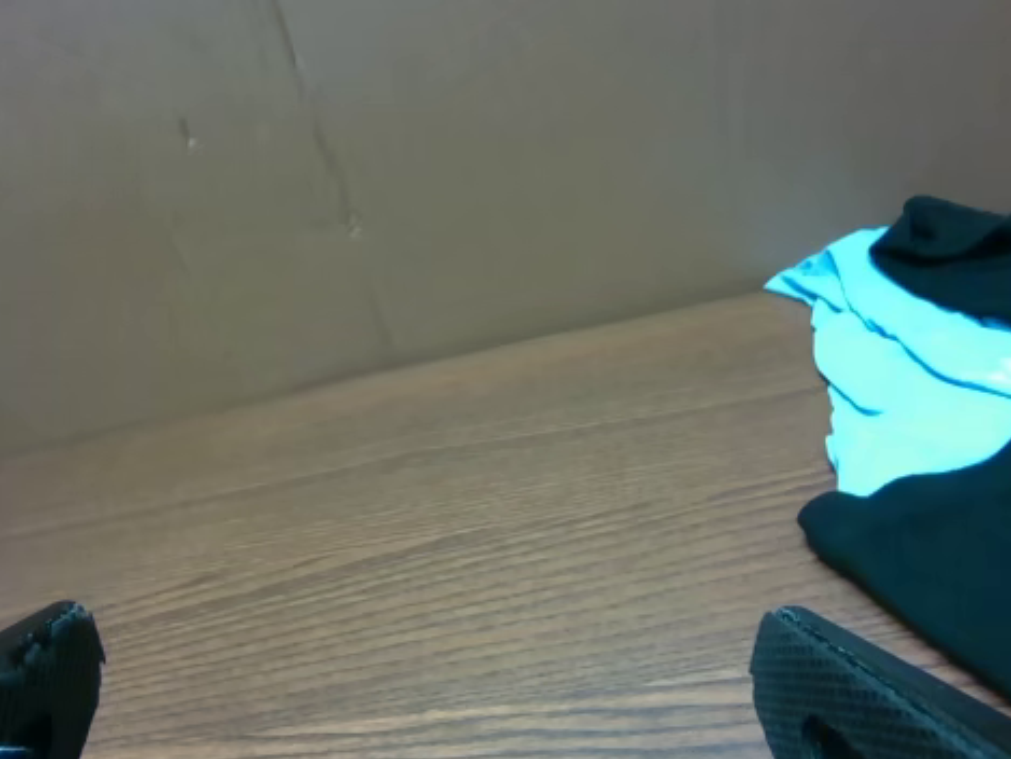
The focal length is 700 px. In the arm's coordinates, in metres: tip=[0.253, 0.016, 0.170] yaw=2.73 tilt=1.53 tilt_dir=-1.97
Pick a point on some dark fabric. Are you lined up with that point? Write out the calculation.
Dark fabric: at (979, 546)
Spot straight below the gripper: below the image
Error right in the image ~ 0.195 m
Error up in the image ~ 0.163 m
Image right, in the arm's axes = (cos(yaw), sin(yaw)) = (cos(2.73), sin(2.73)) = (-0.916, 0.400)
Image up, in the arm's axes = (-sin(yaw), cos(yaw)) = (-0.400, -0.916)
Move = error right * image right + error up * image up = 0.195 * (-0.916, 0.400) + 0.163 * (-0.400, -0.916) = (-0.244, -0.071) m
New position = tip + move = (0.253, 0.016) + (-0.244, -0.071) = (0.009, -0.055) m
Length of the move = sqrt((-0.244)**2 + (-0.071)**2) = 0.254 m
Lined up (within 0.02 m)? 0.254 >= 0.02, so no
